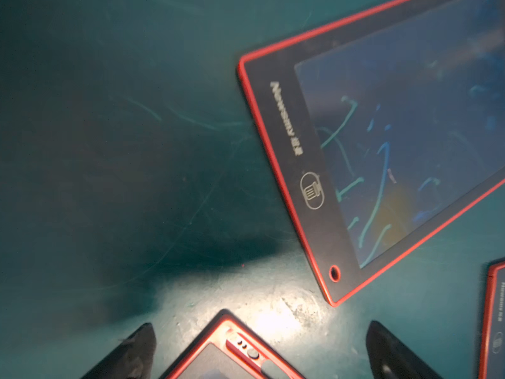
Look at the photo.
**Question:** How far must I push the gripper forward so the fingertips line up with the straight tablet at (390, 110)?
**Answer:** Around 0.081 metres

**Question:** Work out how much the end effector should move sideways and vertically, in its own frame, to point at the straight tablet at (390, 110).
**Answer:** Right 0.081 metres, up 0.076 metres

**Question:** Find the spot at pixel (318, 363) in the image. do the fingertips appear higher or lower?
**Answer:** Higher

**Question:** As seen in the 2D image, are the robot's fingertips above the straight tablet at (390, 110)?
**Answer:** No

